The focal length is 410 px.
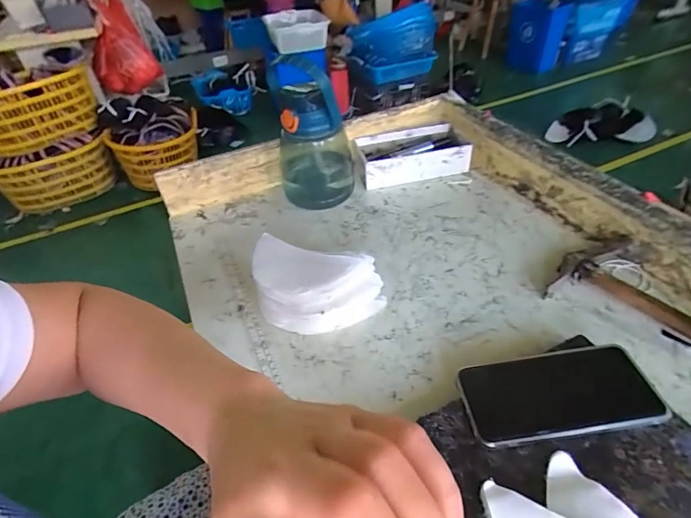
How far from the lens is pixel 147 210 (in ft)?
7.412

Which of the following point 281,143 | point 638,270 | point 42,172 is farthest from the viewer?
point 42,172

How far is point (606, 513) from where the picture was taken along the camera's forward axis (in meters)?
0.288

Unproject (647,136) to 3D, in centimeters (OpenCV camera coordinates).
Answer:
(159.2, -64.8, 216.6)

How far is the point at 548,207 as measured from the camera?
24.61 inches

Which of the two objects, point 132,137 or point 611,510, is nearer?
point 611,510

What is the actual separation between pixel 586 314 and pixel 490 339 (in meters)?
0.118

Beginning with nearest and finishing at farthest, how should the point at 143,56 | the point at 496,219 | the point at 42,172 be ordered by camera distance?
the point at 496,219
the point at 42,172
the point at 143,56

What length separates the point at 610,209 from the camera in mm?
536

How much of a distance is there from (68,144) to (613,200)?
2.330 metres

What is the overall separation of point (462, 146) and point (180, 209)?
18.71 inches

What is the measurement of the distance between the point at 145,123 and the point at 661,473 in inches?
93.59

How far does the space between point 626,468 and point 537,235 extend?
32.7 centimetres

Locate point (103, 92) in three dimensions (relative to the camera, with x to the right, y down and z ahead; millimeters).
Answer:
(-1403, -962, 2376)

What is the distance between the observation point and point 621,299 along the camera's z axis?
473 millimetres

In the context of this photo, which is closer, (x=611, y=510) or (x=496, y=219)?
(x=611, y=510)

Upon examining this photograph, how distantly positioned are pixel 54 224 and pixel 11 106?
0.652 meters

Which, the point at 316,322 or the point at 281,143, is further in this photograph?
the point at 281,143

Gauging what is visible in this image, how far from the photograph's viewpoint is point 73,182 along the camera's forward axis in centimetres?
209.4

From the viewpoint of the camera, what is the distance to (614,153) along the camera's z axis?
2191 mm

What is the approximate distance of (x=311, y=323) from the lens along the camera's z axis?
46.4 cm

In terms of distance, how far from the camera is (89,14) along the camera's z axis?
6.846ft

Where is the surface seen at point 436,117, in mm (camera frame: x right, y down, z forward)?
(175, -273, 791)
